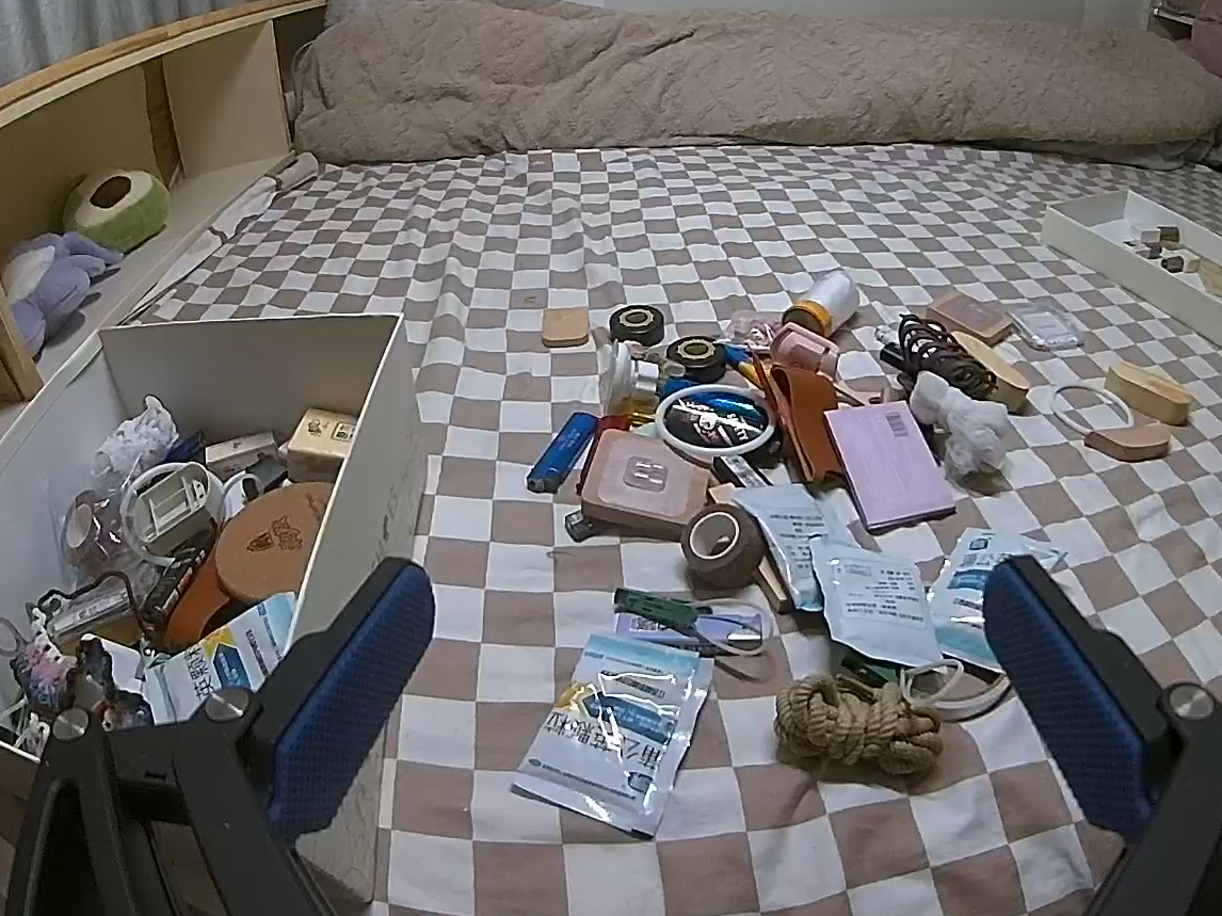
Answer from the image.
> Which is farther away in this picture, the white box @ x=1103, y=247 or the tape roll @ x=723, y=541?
the white box
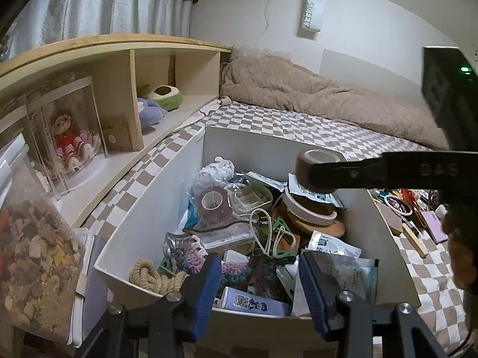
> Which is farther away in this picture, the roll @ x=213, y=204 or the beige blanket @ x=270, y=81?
the beige blanket
